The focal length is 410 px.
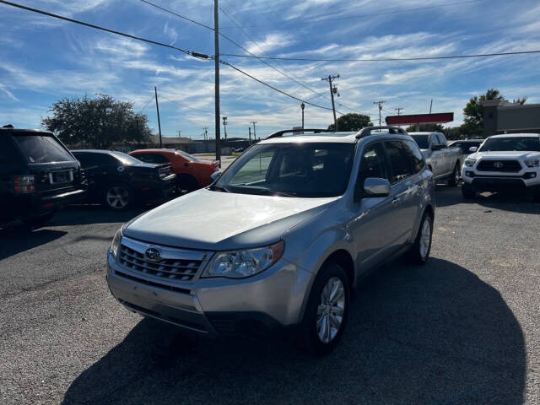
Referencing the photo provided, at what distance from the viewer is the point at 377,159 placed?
428 cm

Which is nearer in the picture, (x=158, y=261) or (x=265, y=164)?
(x=158, y=261)

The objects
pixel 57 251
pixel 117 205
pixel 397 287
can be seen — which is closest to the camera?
pixel 397 287

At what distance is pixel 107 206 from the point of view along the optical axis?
32.8 feet

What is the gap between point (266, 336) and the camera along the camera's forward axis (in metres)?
2.62

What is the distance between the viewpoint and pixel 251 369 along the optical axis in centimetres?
297

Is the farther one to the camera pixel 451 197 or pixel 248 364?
pixel 451 197

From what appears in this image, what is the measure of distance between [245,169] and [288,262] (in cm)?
198

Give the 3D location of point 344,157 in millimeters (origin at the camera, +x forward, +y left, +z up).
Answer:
(3879, -710, 429)

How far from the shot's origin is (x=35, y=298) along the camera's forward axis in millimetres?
4410

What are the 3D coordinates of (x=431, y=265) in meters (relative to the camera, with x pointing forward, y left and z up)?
(5.42, -2.15, -0.83)

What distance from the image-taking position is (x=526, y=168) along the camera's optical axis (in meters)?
9.83

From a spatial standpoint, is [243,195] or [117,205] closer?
[243,195]

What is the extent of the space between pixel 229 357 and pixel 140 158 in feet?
33.4

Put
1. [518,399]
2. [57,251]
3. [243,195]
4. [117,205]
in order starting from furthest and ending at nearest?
[117,205]
[57,251]
[243,195]
[518,399]

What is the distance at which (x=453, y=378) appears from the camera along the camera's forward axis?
9.29 feet

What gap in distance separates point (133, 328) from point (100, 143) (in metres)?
50.5

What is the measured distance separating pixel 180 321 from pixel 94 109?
51.5 m

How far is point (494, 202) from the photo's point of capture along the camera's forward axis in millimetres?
10594

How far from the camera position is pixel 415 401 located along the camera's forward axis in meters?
2.58

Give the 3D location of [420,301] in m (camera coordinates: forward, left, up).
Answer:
(4.19, -1.55, -1.02)

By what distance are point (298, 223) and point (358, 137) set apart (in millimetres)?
1619

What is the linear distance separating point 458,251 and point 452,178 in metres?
9.05
